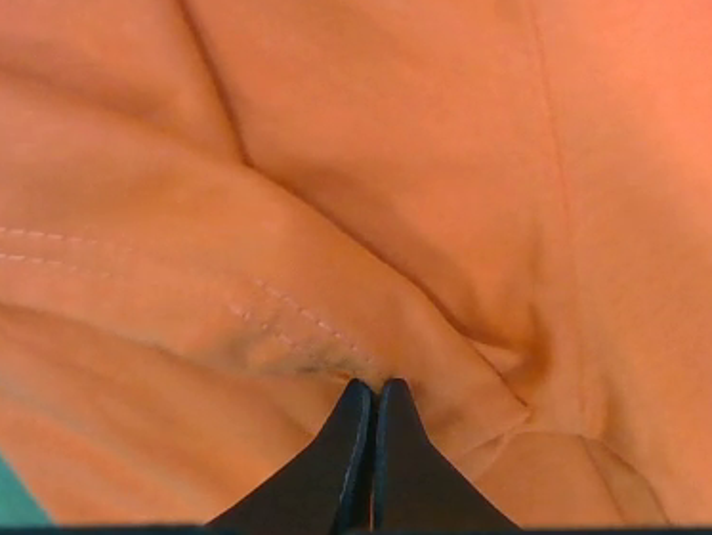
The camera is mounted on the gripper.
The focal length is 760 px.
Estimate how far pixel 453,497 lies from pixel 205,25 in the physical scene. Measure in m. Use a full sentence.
Measured point to point, pixel 205,25 and pixel 453,497 are 0.119 metres apart.
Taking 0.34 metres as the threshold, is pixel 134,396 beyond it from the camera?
no
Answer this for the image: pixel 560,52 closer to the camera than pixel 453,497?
no
